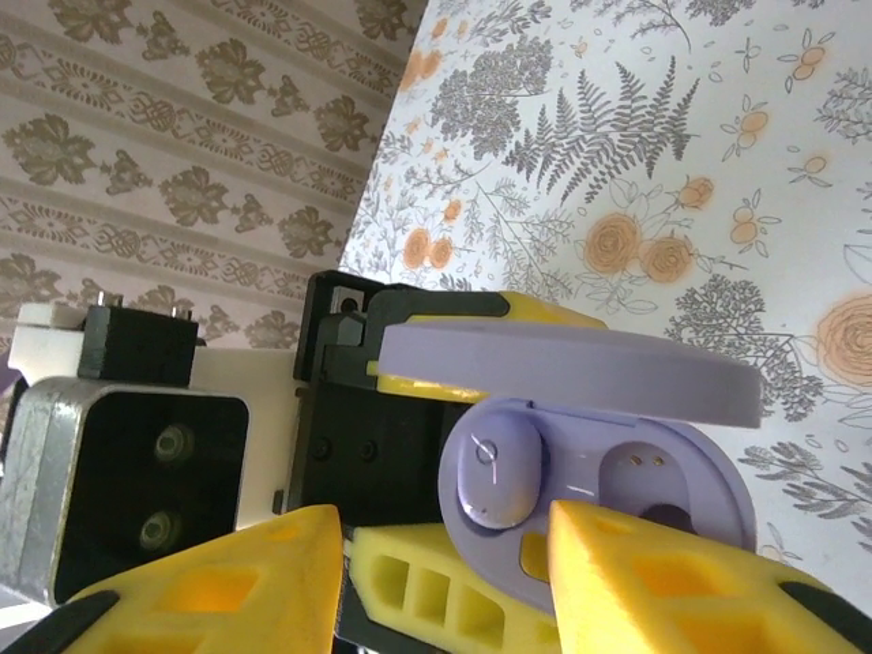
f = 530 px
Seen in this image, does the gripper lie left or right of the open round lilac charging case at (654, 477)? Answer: left
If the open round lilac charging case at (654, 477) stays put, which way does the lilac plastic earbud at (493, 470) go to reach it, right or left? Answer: right
